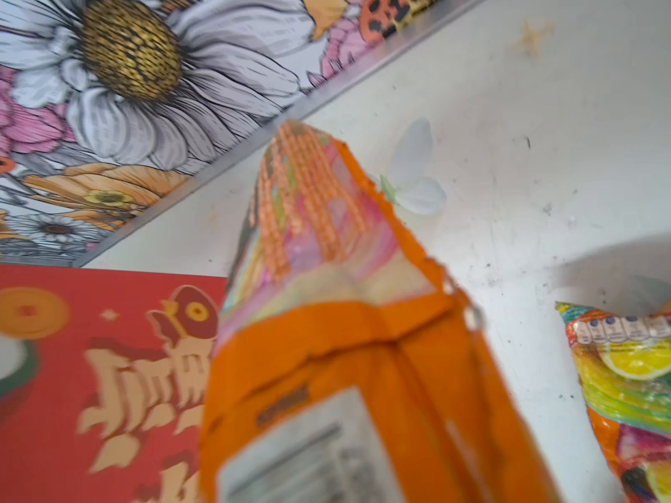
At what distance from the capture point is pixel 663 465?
123mm

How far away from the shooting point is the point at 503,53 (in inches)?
8.83

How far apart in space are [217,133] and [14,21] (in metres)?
0.176

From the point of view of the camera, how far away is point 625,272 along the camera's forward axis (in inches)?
6.59

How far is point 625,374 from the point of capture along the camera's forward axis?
0.133 metres

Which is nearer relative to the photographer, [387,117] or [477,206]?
[477,206]

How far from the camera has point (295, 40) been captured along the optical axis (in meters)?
0.290

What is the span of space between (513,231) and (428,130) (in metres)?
0.109

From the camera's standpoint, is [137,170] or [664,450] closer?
[664,450]

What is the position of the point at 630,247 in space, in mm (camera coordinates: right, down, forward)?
(184, -3, 168)

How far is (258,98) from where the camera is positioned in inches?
13.65

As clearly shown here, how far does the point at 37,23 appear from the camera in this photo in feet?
0.805

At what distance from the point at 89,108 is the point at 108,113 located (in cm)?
1.5

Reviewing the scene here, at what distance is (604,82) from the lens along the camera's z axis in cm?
18.7

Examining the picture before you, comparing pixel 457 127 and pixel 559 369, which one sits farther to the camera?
pixel 457 127

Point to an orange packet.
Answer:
[345, 348]

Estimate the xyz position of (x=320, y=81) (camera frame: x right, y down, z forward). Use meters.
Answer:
(-0.017, -0.185, 0.341)

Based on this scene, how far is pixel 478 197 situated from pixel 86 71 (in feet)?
1.221
